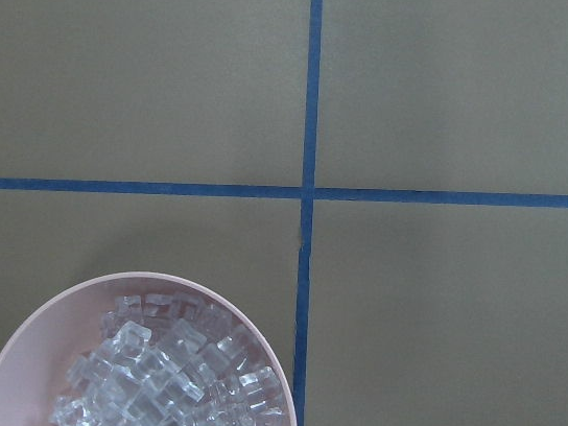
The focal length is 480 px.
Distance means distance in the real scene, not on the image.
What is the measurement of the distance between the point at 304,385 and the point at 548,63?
1.099 feet

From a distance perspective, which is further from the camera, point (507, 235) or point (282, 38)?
point (282, 38)

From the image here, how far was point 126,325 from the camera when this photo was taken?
347 millimetres

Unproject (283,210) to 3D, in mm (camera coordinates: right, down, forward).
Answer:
(0, -2, 405)

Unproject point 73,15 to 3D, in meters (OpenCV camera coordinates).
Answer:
(-0.192, -0.181, 0.442)

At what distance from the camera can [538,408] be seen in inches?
14.66

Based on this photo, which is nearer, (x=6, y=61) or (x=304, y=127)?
(x=304, y=127)

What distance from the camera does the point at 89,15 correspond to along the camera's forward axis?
440 millimetres

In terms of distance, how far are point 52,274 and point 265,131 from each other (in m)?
0.219

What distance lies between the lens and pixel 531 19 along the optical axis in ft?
1.346

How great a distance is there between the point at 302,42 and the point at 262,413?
30.3 centimetres

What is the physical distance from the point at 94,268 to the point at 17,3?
25.9cm

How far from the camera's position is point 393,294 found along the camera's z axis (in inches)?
15.37

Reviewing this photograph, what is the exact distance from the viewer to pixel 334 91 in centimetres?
41.5

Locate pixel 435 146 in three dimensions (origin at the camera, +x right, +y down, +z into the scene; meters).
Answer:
(0.126, -0.055, 0.403)

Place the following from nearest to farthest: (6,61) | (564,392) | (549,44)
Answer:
(564,392)
(549,44)
(6,61)

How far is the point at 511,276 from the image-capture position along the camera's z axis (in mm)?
386

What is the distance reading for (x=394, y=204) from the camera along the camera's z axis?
0.399m

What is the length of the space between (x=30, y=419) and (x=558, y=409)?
39.3cm

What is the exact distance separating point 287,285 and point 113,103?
0.222 m

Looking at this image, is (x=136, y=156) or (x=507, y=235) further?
(x=136, y=156)

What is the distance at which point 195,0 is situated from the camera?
435 mm

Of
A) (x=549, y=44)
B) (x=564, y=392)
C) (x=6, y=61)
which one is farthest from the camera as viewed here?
(x=6, y=61)
